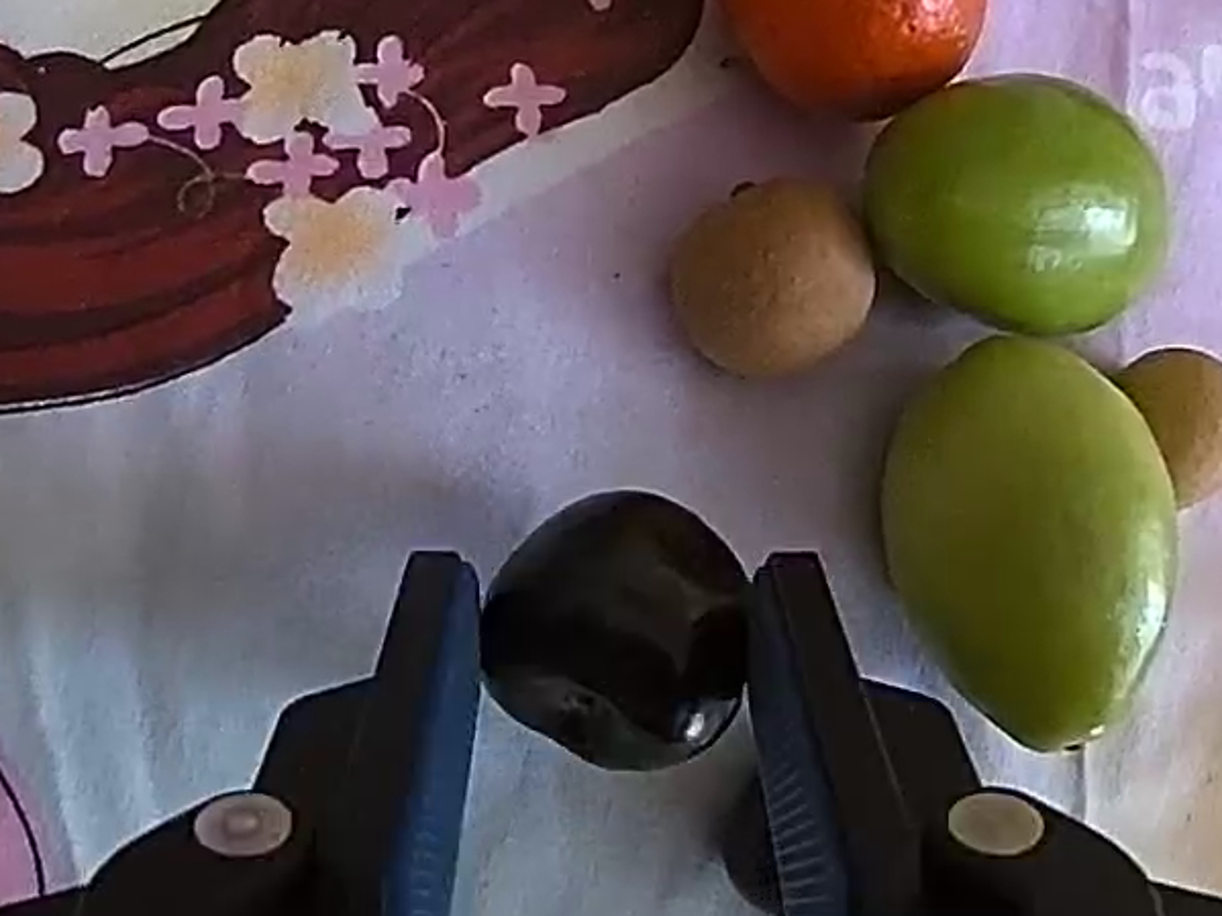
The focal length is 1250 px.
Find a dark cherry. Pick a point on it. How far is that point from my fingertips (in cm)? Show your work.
Where the fingertips would meet: at (598, 599), depth ≈ 13.1 cm
Dark cherry: at (613, 657), depth ≈ 11.9 cm
Ahead = object depth - fingertip depth = 11.9 - 13.1 = -1.2 cm
Right of the fingertips ≈ 0.1 cm
Down from the fingertips ≈ 0.3 cm
Total distance = √(ahead² + right² + down²) = √((-1.2)² + 0.1² + 0.3²) = 1.2 cm
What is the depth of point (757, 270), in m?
0.153
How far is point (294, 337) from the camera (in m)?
0.149
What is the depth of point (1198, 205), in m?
0.199
